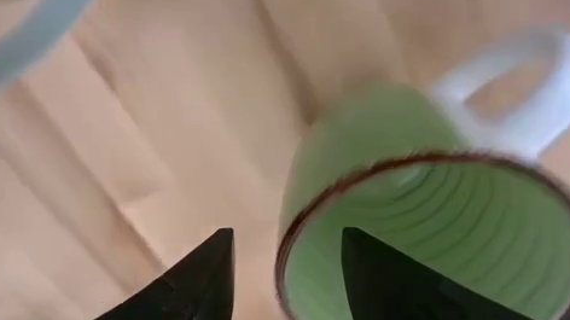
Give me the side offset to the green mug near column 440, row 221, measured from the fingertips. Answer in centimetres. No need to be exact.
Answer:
Around 6cm to the right.
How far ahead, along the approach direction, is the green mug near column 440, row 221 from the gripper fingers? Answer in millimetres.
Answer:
I'd say 41mm.
